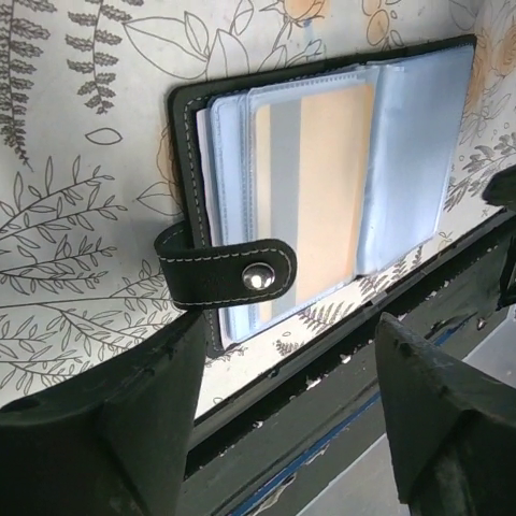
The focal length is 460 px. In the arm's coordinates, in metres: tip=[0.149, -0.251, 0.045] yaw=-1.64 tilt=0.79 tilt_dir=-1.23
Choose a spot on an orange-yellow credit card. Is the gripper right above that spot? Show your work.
Orange-yellow credit card: at (328, 183)
Spot straight below the gripper: (222, 273)
Error right in the image ≈ 0.043 m
Error up in the image ≈ 0.027 m
Image right, in the arm's axes = (cos(yaw), sin(yaw)) = (cos(-1.64), sin(-1.64)) = (-0.069, -0.998)
Image up, in the arm's axes = (-sin(yaw), cos(yaw)) = (0.998, -0.069)
Move = error right × image right + error up × image up = 0.043 × (-0.069, -0.998) + 0.027 × (0.998, -0.069) = (0.024, -0.045) m
Target = tip + move = (0.149, -0.251) + (0.024, -0.045) = (0.173, -0.296) m
Length of the move = √(0.024² + (-0.045)²) = 0.051 m
Lined up (within 0.02 m)? 0.051 ≥ 0.02, so no
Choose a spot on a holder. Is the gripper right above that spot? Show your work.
Holder: at (183, 140)
Spot straight below the gripper: (222, 273)
Error right in the image ≈ -0.012 m
Error up in the image ≈ 0.054 m
Image right, in the arm's axes = (cos(yaw), sin(yaw)) = (cos(-1.64), sin(-1.64)) = (-0.069, -0.998)
Image up, in the arm's axes = (-sin(yaw), cos(yaw)) = (0.998, -0.069)
Move = error right × image right + error up × image up = -0.012 × (-0.069, -0.998) + 0.054 × (0.998, -0.069) = (0.055, 0.008) m
Target = tip + move = (0.149, -0.251) + (0.055, 0.008) = (0.204, -0.243) m
Length of the move = √(0.055² + 0.008²) = 0.056 m
Lined up (within 0.02 m)? 0.056 ≥ 0.02, so no
